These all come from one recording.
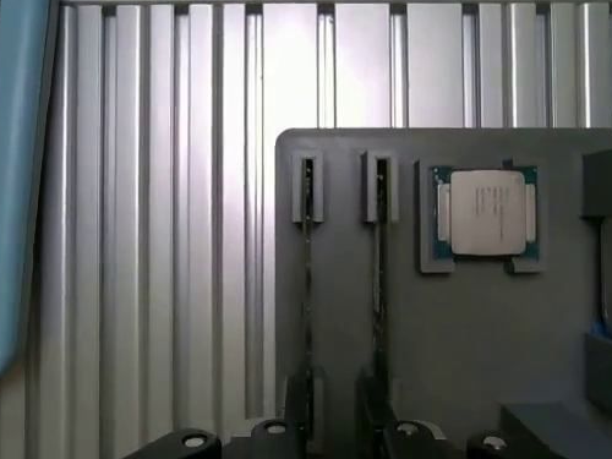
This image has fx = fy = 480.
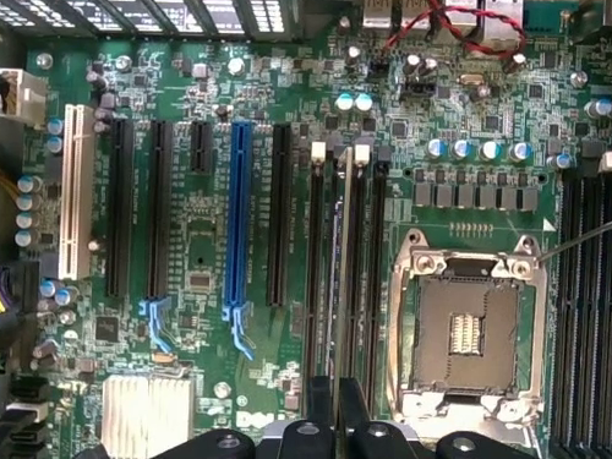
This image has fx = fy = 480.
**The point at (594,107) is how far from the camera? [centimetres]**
approximately 23.3 centimetres

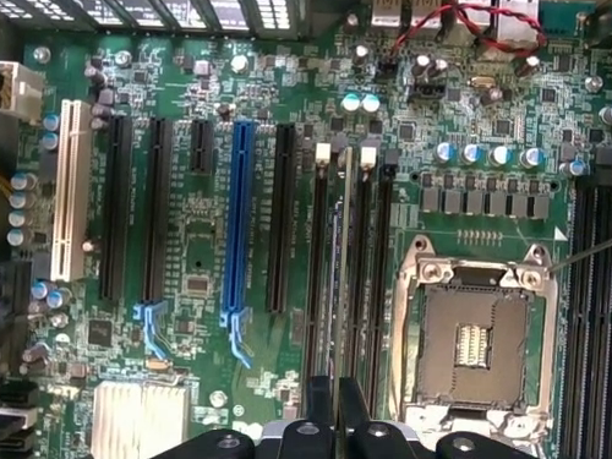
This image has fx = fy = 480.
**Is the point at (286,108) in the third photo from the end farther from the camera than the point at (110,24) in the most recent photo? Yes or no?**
yes

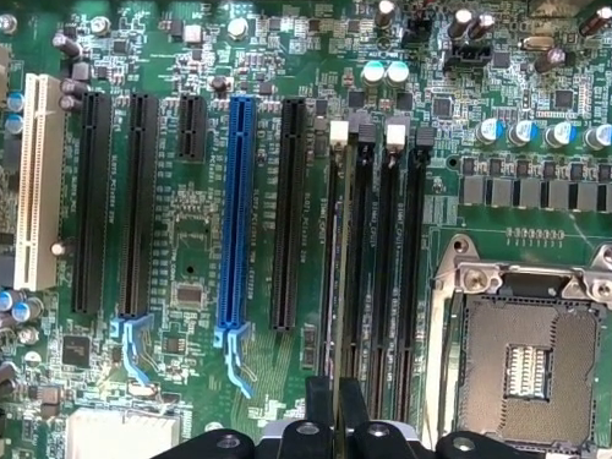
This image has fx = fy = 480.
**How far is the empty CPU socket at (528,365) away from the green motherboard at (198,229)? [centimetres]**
approximately 14.0 centimetres

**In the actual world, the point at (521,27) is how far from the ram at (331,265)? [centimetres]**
approximately 12.0 centimetres

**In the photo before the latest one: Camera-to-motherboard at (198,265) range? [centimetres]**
approximately 23.8 centimetres

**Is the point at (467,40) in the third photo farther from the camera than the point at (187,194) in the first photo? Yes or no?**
no

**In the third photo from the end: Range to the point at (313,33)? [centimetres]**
approximately 24.1 centimetres

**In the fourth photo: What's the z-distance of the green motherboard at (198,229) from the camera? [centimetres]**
approximately 19.8 centimetres

